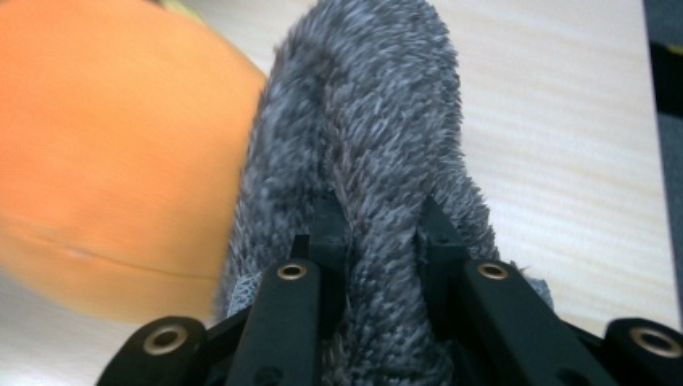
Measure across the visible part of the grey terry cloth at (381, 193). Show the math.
Physical span ≈ 7.1 cm
Edges: (245, 167), (487, 214)
Apparent span = √((487 - 245)² + (214 - 167)²) = 247 px
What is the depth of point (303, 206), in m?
0.095
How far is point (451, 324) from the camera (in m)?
0.075
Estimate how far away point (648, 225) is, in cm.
20.1
